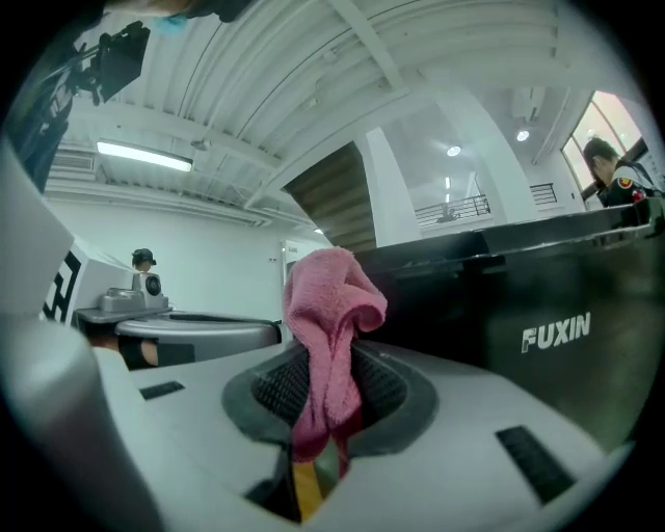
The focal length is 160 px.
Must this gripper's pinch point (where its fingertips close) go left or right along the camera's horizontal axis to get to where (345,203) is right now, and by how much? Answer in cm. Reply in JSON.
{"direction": "right", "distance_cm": 26.0}

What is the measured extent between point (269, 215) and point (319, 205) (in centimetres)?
115.0

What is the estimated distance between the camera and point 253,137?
1465 millimetres

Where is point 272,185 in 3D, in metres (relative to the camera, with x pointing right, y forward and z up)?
(-0.841, 2.108, 1.156)

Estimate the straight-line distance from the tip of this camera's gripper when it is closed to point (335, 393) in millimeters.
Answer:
39

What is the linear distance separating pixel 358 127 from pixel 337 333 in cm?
185.1

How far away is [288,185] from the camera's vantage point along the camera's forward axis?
7.344 feet

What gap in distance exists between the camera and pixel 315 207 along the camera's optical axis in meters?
2.616

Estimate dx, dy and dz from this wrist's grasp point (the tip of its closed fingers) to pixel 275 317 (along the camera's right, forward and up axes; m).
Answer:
(-1.248, 3.343, -1.206)

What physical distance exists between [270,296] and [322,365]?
3.666 meters

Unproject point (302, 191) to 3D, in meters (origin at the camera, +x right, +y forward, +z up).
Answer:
(-0.433, 2.387, 1.163)

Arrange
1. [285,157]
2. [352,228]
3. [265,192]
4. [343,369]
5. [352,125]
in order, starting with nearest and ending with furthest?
1. [343,369]
2. [352,125]
3. [285,157]
4. [265,192]
5. [352,228]

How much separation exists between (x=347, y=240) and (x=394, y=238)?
1.743 metres

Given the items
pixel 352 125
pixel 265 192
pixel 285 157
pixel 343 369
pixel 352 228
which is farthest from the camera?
pixel 352 228

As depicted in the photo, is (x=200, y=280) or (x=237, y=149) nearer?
(x=237, y=149)

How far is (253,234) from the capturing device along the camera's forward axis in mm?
3243

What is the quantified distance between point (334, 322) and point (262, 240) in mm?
3702

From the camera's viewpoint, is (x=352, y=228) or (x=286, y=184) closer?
(x=286, y=184)

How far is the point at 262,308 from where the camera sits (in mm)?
3221

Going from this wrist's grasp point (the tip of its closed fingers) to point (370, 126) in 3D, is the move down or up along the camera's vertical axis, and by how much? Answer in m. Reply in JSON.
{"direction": "up", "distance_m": 1.423}

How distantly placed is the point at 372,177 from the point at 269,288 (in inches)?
121.47

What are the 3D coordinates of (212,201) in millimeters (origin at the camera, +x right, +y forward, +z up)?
(-2201, 2433, 1176)

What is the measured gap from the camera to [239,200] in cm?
265.6

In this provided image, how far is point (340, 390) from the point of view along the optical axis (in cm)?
8.4

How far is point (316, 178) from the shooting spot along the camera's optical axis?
2112 millimetres

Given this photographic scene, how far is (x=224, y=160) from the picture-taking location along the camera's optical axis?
167.8 centimetres

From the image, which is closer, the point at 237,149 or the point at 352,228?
the point at 237,149
